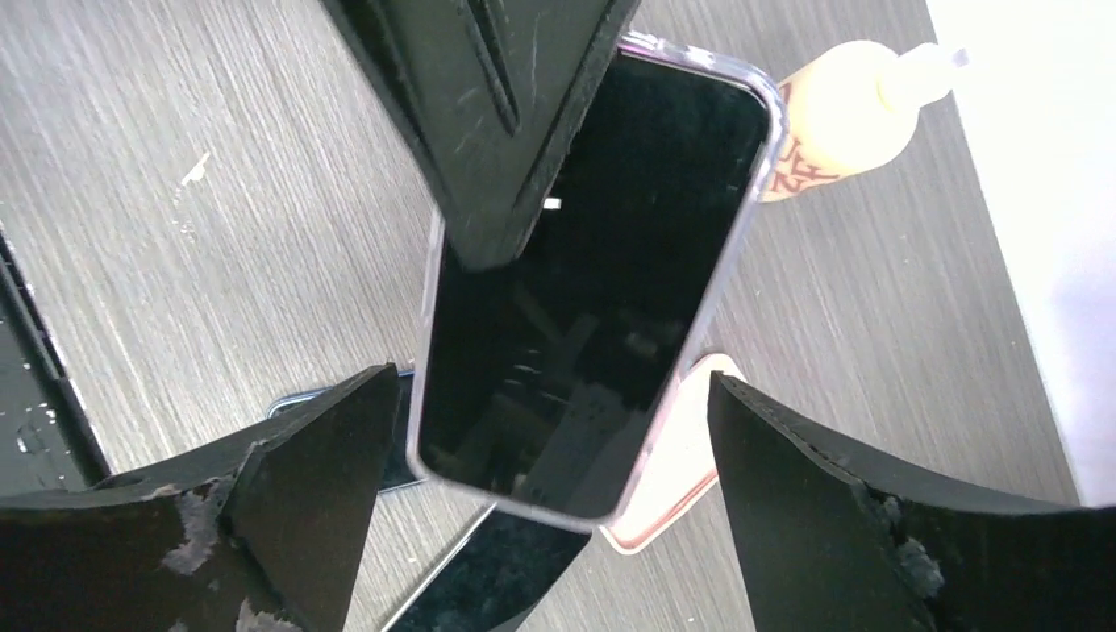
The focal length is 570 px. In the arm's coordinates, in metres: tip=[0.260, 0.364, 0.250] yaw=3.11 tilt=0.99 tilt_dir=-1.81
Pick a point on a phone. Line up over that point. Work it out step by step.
Phone: at (563, 332)
Going straight down, the gripper lands at: (538, 380)
Gap right in the image ≈ 0.005 m
Gap up in the image ≈ 0.013 m
Image right, in the arm's axes = (cos(yaw), sin(yaw)) = (cos(3.11), sin(3.11)) = (-1.000, 0.032)
Image up, in the arm's axes = (-sin(yaw), cos(yaw)) = (-0.032, -1.000)
Move = gap right × image right + gap up × image up = 0.005 × (-1.000, 0.032) + 0.013 × (-0.032, -1.000) = (-0.005, -0.013) m
New position = tip + move = (0.260, 0.364) + (-0.005, -0.013) = (0.255, 0.351) m
Distance to move = √((-0.005)² + (-0.013)²) = 0.014 m
Already lined up (within 0.02 m)? 0.014 < 0.02, so yes
